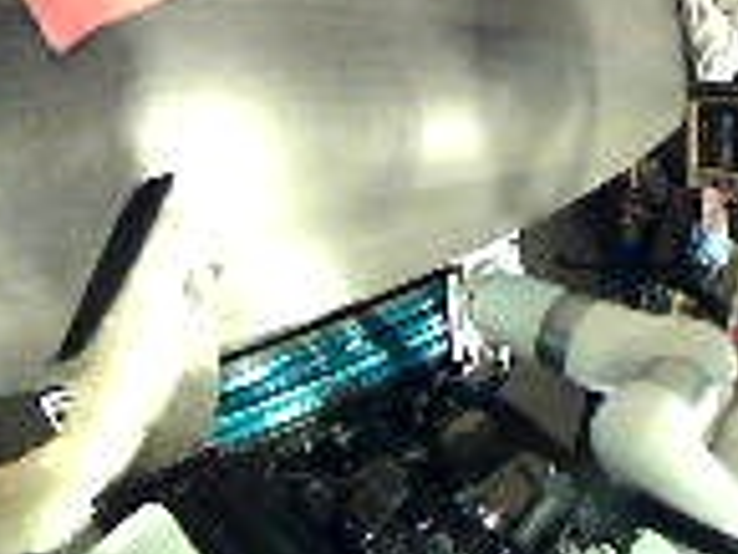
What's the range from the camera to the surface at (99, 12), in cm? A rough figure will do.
Approximately 15 centimetres.
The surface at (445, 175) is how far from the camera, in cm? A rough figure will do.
Maybe 33 centimetres.
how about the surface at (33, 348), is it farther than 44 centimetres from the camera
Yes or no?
no
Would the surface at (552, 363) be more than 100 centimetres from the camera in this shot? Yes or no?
no
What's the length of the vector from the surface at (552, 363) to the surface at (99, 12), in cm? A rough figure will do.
It's about 50 centimetres.
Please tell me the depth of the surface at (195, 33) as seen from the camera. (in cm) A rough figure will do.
Depth: 20 centimetres.
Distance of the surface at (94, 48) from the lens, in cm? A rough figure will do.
Around 17 centimetres.
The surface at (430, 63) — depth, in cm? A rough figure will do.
It's about 29 centimetres away.
